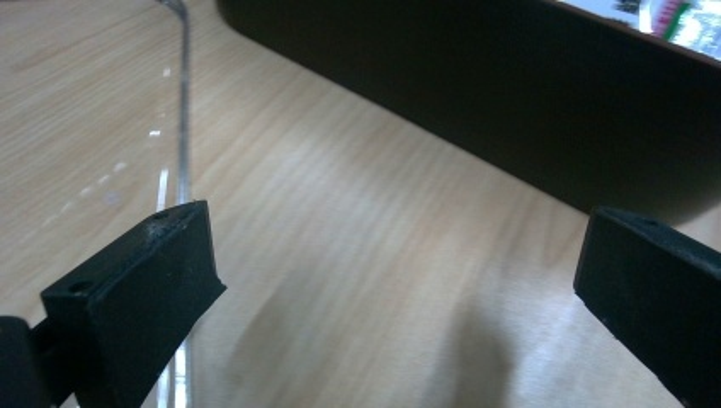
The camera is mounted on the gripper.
1. distance from camera to the tray wall at (476, 94)? Say it as you would aloud.
Twelve centimetres.
2. Pixel (701, 90) — depth? Say it as you would aloud.
Nine centimetres.
3. At what distance from the camera does pixel (684, 107) appear? Say it as you would aloud.
Nine centimetres.
4. What depth does the camera see pixel (233, 362) at? Say it as you would aloud.
Eleven centimetres.
